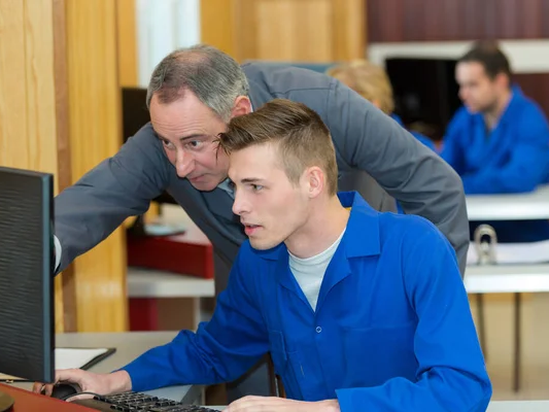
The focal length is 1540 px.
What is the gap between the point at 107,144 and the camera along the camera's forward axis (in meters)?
4.11

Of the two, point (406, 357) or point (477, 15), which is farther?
point (477, 15)

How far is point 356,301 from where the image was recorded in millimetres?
2632

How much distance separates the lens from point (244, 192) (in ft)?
8.31

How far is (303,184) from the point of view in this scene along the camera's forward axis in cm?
258

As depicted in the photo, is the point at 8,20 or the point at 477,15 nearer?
the point at 8,20

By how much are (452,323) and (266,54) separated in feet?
27.3

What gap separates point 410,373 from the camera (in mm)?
2669

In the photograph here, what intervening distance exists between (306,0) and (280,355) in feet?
26.4

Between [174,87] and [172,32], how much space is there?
17.1 ft

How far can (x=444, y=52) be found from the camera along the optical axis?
11.0 m

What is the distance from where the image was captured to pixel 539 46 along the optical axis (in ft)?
35.9

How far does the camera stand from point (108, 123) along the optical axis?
13.5 feet

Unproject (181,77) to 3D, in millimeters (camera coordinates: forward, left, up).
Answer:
(2926, 177, 244)

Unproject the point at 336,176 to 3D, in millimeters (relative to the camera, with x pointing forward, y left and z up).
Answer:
(2696, -109, 52)

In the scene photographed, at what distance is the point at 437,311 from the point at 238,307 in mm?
619

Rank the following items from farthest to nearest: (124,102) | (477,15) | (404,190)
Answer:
(477,15)
(124,102)
(404,190)

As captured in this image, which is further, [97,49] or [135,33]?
[135,33]

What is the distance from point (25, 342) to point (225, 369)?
34.0 inches

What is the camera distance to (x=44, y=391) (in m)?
2.73

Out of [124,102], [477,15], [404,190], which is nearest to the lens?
[404,190]

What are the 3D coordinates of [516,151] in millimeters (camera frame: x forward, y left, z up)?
(6972, -1099, 246)

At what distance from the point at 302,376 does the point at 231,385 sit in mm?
1409
